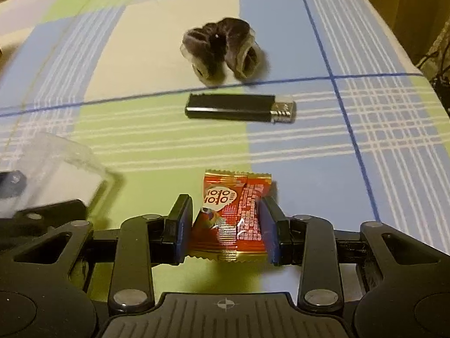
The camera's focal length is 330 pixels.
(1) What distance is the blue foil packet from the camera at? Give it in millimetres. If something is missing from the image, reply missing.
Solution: missing
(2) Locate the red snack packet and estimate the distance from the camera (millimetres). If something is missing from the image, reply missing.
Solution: column 230, row 212, 146 millimetres
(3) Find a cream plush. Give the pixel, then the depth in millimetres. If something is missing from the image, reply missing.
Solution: missing
